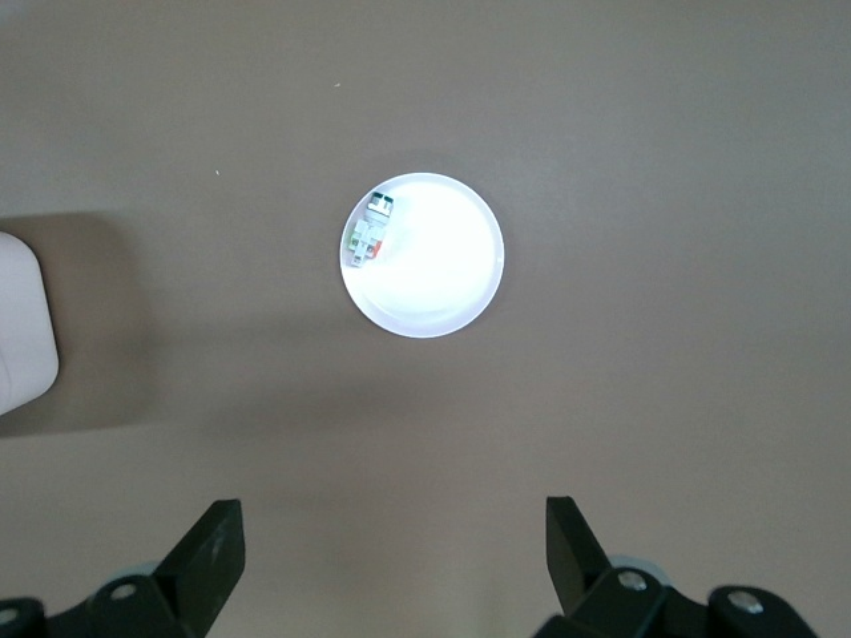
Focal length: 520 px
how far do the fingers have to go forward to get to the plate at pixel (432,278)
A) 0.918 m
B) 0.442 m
B)
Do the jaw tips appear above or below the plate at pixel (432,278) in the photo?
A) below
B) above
A)
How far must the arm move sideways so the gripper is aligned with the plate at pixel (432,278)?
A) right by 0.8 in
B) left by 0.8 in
A)
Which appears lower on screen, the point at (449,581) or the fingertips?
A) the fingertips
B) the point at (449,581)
B)
